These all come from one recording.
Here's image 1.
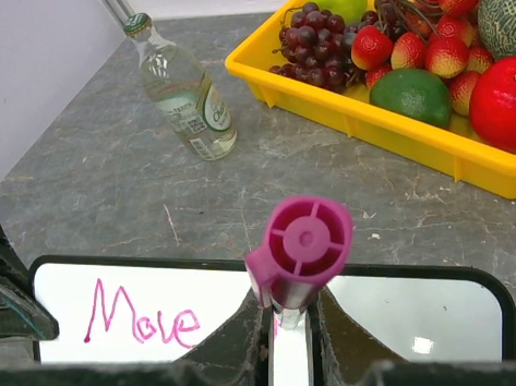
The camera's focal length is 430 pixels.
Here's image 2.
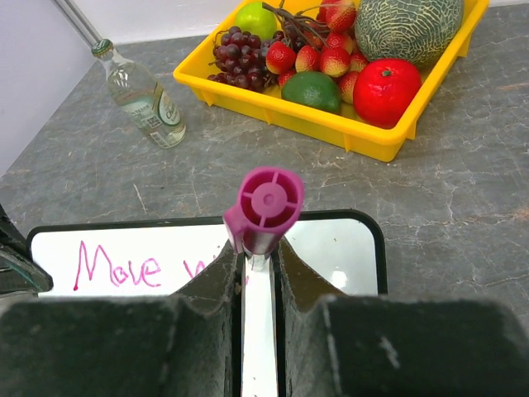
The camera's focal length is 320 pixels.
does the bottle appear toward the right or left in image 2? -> Left
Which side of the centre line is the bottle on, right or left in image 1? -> Left
